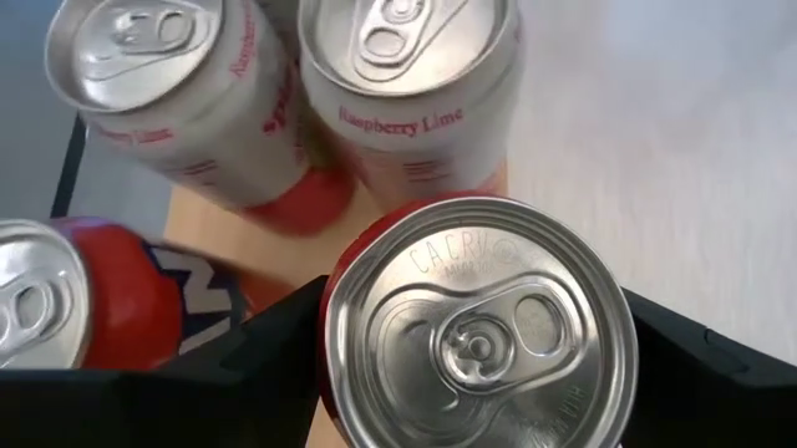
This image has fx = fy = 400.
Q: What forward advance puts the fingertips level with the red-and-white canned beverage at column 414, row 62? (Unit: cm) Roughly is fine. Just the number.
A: 1
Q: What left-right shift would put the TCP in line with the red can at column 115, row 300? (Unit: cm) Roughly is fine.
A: left: 8
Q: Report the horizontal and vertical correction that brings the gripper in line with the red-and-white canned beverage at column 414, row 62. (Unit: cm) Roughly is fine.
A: left: 1, up: 6
